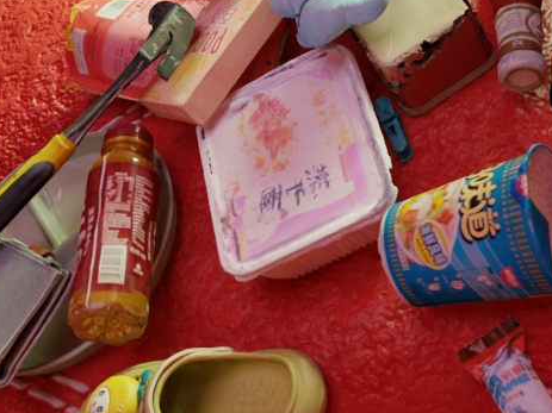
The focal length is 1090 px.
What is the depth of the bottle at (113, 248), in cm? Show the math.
Endpoints: (132, 123), (104, 344)
Actual span ≈ 16.9 cm
Span in pixels = sqrt((132 - 104)^2 + (344 - 123)^2) = 223 px
Distance = focal length * actual span / span in pixels = 1090 * 16.9 / 223 = 82.6 cm
